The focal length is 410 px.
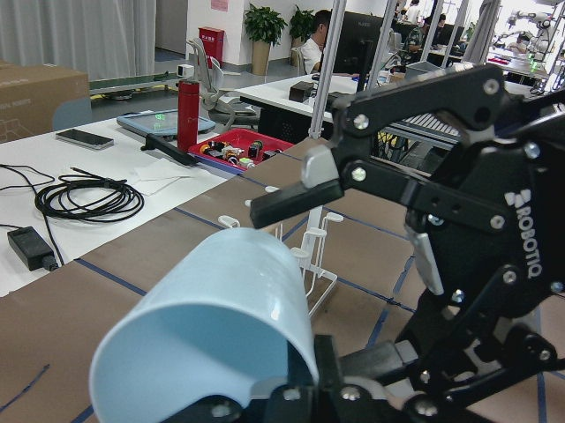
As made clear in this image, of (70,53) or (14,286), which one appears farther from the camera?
(70,53)

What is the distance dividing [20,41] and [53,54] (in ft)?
0.925

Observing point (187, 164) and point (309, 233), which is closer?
point (309, 233)

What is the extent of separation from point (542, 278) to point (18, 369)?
1.802 feet

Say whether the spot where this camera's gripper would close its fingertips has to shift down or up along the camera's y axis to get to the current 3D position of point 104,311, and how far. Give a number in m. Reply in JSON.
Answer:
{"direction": "down", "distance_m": 0.086}

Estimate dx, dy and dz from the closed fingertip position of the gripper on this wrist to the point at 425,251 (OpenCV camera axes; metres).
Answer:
(0.046, -0.042, 0.009)

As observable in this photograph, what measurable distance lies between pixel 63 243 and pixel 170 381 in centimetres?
77.6

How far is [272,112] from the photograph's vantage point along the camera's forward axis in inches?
81.95

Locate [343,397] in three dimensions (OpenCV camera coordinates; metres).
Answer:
(0.016, 0.052, 0.113)

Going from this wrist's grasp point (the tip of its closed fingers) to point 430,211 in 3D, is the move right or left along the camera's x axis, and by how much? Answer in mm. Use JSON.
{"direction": "right", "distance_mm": 45}

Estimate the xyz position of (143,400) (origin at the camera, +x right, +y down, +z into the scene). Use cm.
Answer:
(-5.3, 7.1, 15.2)

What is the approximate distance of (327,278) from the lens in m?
0.736

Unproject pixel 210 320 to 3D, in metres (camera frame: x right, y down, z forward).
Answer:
(-0.033, 0.048, 0.179)

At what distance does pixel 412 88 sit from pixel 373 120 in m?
0.018

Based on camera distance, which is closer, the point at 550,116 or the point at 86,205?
the point at 550,116

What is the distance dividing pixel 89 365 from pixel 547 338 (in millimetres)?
710

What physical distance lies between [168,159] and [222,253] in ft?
3.773

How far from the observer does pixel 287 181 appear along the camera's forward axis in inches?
42.26

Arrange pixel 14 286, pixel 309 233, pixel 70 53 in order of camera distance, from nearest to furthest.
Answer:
pixel 309 233 < pixel 14 286 < pixel 70 53

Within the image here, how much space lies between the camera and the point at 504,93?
0.528 feet

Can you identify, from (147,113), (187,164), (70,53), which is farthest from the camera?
(70,53)

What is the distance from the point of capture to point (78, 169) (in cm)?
109.4

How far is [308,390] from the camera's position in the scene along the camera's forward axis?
11.6cm

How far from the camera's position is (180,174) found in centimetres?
118.3

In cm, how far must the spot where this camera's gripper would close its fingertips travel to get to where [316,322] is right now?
49.2

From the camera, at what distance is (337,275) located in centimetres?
75.4

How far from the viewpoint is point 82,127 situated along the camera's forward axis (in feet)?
4.473
